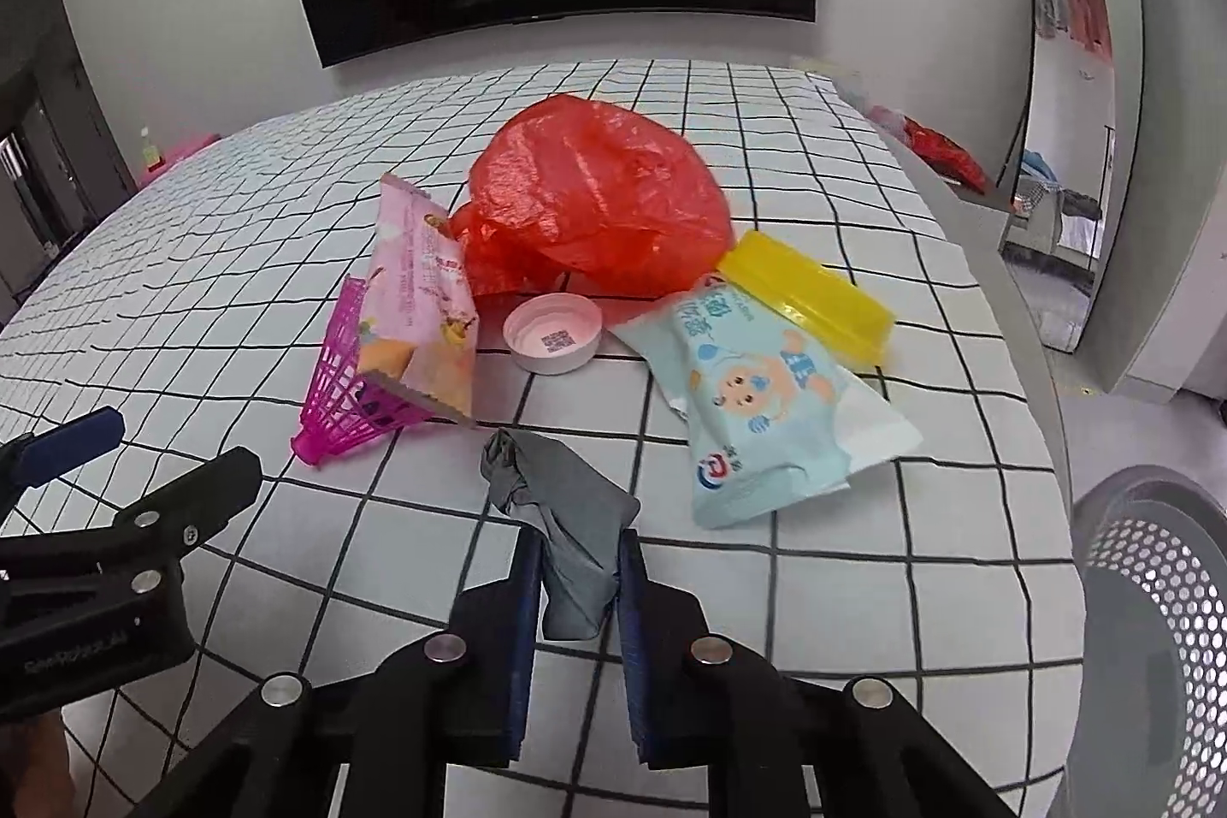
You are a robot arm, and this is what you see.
Input: From the camera, which is not to the right of the other, the pink bottle cap at <553, 334> or the pink shuttlecock at <350, 393>?
Output: the pink shuttlecock
Input: Measuring distance in pixels from the image's bottom edge, which of the pink snack packet at <423, 299> or the crumpled grey wrapper at <564, 521> is closer?
Output: the crumpled grey wrapper
Input: Would the pink shuttlecock at <350, 393> sit on the left once the photo is rotated through 180 degrees?
Output: no
Input: Suppose a detector swapped the horizontal pixel positions of the blue wipes pack at <769, 401> and the pink snack packet at <423, 299>, with x growing rightward. Would the x-value it gives the pink snack packet at <423, 299> be too large or too small?
Output: too large
Input: Gust hitting the pink snack packet at <423, 299> on its outward-facing side: would it move right or left in the photo?
Output: right
